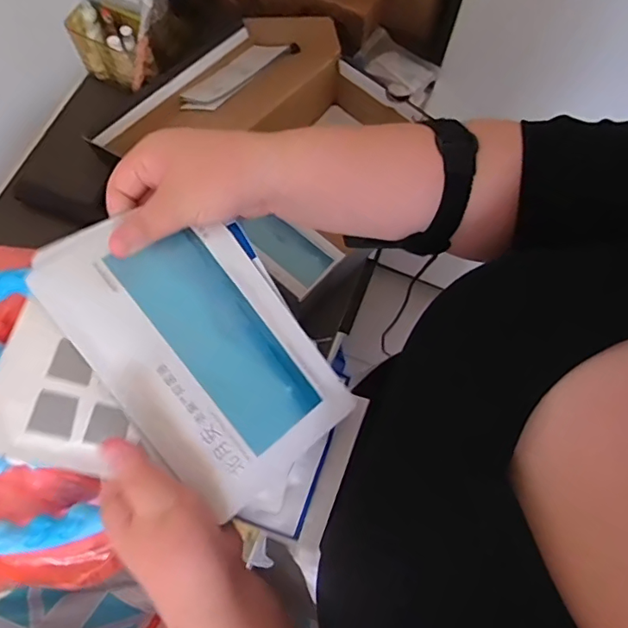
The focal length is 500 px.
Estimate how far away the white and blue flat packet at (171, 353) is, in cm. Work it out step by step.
Opposite edges: (83, 229), (279, 480)
True span ~ 19.5 cm
Span in the image = sqrt((279 - 83)**2 + (480 - 229)**2) = 318 px
Depth = focal length * true span / span in the image = 500 * 19.5 / 318 = 30.7 cm
